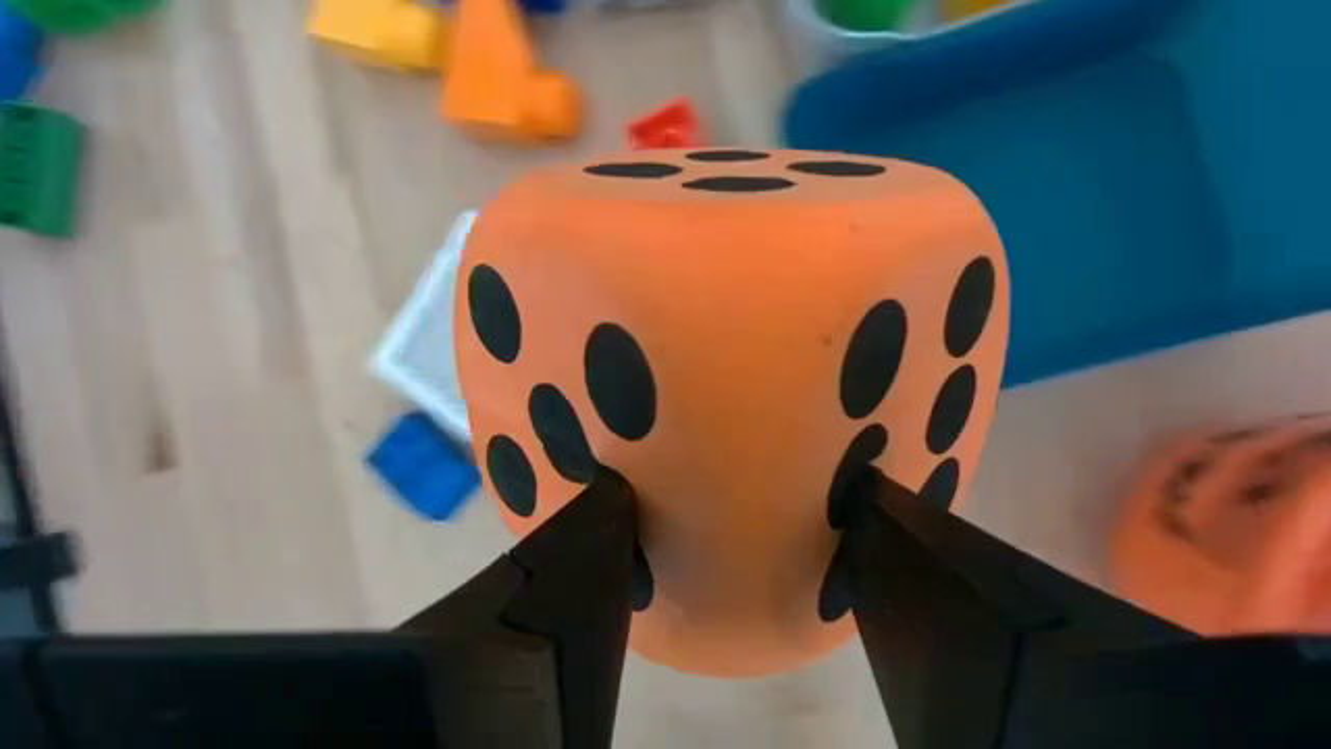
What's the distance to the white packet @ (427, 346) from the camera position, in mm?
Roughly 314 mm.

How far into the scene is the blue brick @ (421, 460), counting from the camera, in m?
Somewhere near 0.316 m.

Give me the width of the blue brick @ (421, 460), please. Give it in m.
Looks like 0.049 m.

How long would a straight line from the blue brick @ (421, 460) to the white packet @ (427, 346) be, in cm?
Around 5.4 cm, point to point.

